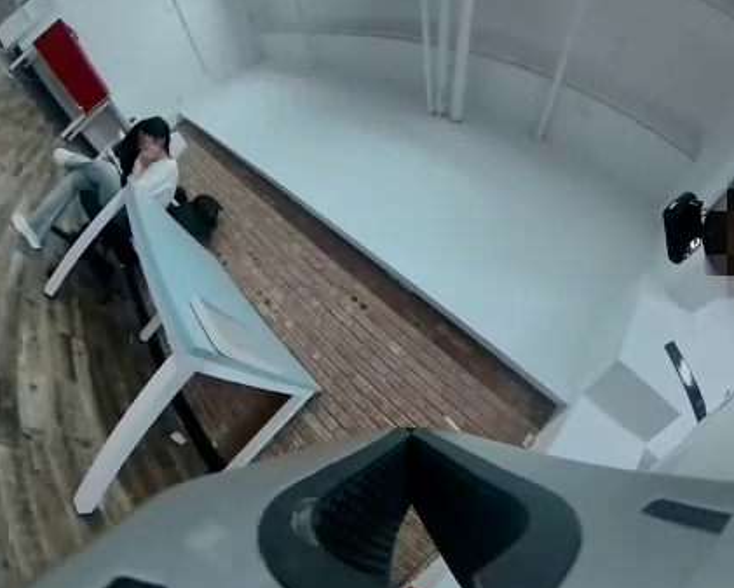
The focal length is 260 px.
Between the spot at x=389, y=107 and the spot at x=567, y=360, the lens is nearest to the spot at x=567, y=360.
In this image, the depth of the spot at x=243, y=307 is roughly 51.3 inches.
The distance between the lens and the spot at x=560, y=260 is 47.0 inches.
The distance from the camera to the spot at x=440, y=393 is 46.4 inches.
The real-world distance between the spot at x=440, y=393 and the spot at x=433, y=129 is approximately 75.3 inches.
Looking through the camera, the spot at x=183, y=463 is about 42.6 inches away.
